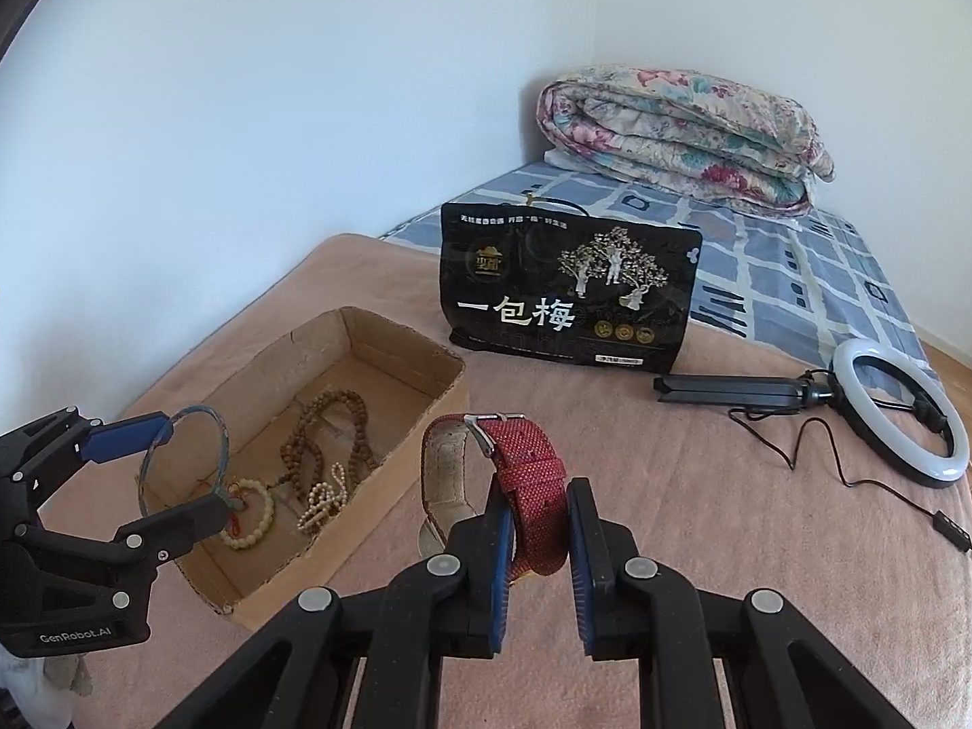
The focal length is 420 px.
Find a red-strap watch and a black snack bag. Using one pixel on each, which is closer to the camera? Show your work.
Red-strap watch: pixel (531, 476), depth ≈ 10.6 cm
Black snack bag: pixel (531, 279), depth ≈ 37.7 cm
Comparison: 10.6 < 37.7
Answer: red-strap watch
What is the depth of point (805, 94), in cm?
91.6
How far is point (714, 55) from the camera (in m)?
0.979
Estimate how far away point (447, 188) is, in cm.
80.1
